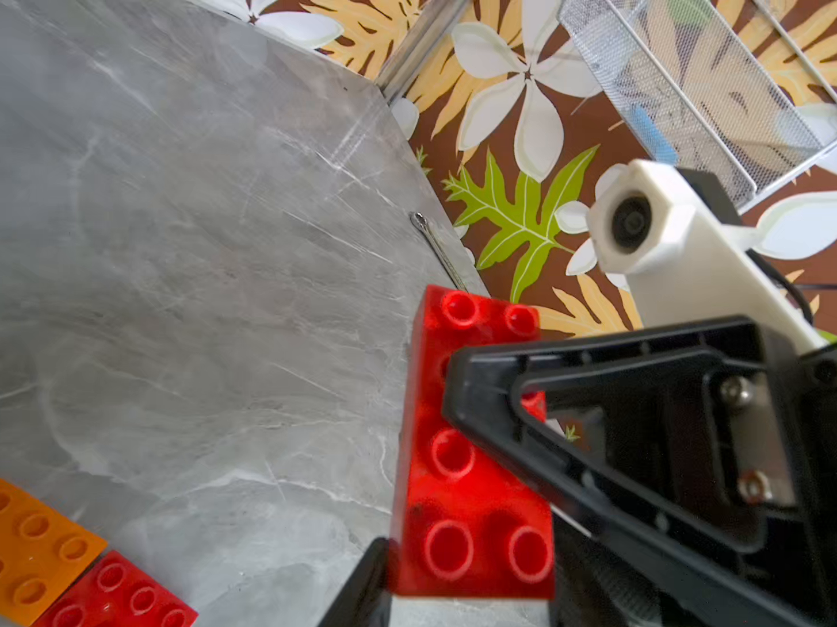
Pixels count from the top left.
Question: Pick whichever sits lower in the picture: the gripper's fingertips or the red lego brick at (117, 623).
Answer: the red lego brick at (117, 623)

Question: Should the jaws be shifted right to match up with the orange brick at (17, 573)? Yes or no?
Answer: no

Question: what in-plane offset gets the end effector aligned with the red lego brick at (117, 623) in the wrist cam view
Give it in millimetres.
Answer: 148 left and 85 down

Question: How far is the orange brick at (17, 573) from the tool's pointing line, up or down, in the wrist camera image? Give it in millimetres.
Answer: 55 down

